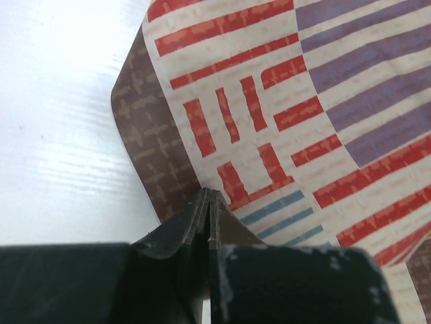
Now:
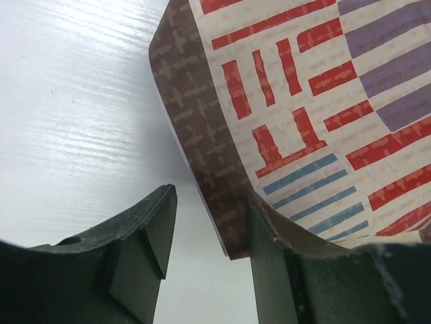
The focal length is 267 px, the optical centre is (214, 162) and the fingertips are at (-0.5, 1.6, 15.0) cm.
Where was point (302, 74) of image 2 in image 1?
[266, 110]
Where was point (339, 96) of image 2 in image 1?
[305, 131]
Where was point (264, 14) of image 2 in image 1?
[226, 53]
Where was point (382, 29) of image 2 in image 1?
[346, 65]
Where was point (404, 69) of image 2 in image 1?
[370, 103]
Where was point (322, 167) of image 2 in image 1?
[289, 205]
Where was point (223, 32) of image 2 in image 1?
[183, 71]
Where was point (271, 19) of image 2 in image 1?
[233, 57]
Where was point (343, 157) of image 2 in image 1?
[310, 194]
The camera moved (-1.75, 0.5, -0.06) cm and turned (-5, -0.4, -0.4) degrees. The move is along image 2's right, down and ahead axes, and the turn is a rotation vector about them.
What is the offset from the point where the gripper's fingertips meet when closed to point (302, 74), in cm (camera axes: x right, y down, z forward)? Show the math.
Match in image 1: (266, 110)
Lens distortion: small
Without the rotation = (266, 110) rotated by (5, 0.4, 0.4) degrees = (270, 86)
Disparity in x = 270 − 302 = -32 px
Pixels from centre = 270 − 214 = 56 px
Depth = (focal length × move right − pixels from centre × move ahead) / disparity = (267 × (-1.75) − 56 × (-0.06)) / (-32) = (-467.25 − (-3.36)) / (-32) = -463.89 / (-32) = 14.5 cm
Right of the camera = (x − centre x) × depth / focal length = (302 − 214) × 14.5 / 267 = 4.8 cm
Down from the camera = (y − centre y) × depth / focal length = (74 − 162) × 14.5 / 267 = -4.8 cm
From the fingertips = (right, down, depth) − fingertips = (4.8, -4.8, 14.5) − (-0.5, 1.6, 15.0) = (5.3, -6.4, -0.5) cm
If I closed now, would that point be between the fingertips? no
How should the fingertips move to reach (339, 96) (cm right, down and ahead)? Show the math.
Match in image 1: (305, 131)
Lens distortion: small
Without the rotation = (305, 131) rotated by (5, 0.4, 0.4) degrees = (309, 108)
Disparity in x = 309 − 339 = -30 px
Pixels from centre = 309 − 214 = 95 px
Depth = (focal length × move right − pixels from centre × move ahead) / disparity = (267 × (-1.75) − 95 × (-0.06)) / (-30) = (-467.25 − (-5.7)) / (-30) = -461.55 / (-30) = 15.4 cm
Right of the camera = (x − centre x) × depth / focal length = (339 − 214) × 15.4 / 267 = 7.2 cm
Down from the camera = (y − centre y) × depth / focal length = (96 − 162) × 15.4 / 267 = -3.8 cm
From the fingertips = (right, down, depth) − fingertips = (7.2, -3.8, 15.4) − (-0.5, 1.6, 15.0) = (7.7, -5.4, 0.4) cm
If I closed now, would that point be between the fingertips? no
